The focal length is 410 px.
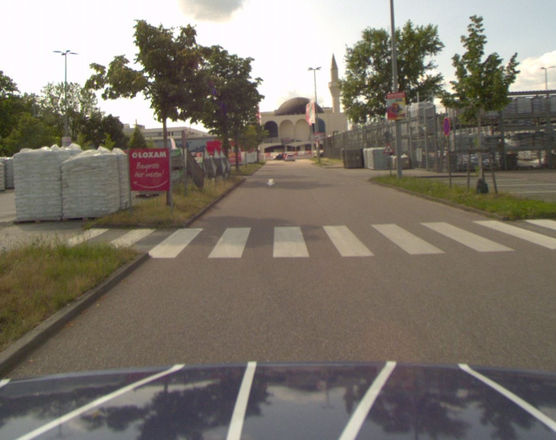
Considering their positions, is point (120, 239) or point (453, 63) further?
point (453, 63)

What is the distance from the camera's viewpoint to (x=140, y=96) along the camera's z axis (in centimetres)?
942

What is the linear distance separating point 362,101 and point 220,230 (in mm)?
60932

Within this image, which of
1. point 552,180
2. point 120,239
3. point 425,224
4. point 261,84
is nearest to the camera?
point 120,239

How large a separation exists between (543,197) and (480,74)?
478 cm

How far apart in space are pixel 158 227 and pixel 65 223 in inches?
111

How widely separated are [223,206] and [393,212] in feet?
17.4

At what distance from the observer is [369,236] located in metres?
8.37

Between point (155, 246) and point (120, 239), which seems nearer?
point (155, 246)

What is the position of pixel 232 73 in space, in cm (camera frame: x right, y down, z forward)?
(-276, -870, 2331)

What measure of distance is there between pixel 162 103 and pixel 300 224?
4901 millimetres

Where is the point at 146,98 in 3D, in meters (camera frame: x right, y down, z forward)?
(-3.34, -3.05, 9.85)

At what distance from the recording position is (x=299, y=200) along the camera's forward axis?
14337 millimetres

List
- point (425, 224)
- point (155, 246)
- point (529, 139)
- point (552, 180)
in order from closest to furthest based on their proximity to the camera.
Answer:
1. point (155, 246)
2. point (425, 224)
3. point (552, 180)
4. point (529, 139)

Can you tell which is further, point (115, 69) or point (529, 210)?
point (115, 69)

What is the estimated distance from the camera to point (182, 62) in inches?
377

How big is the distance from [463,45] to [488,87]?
55.5 inches

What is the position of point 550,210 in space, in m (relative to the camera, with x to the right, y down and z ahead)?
(6.04, -0.28, 9.67)

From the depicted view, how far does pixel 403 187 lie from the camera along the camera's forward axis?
16086 mm

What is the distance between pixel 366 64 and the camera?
7056 cm

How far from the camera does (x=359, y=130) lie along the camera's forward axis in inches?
1908

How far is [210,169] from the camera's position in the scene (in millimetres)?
17643

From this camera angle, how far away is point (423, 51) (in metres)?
63.4
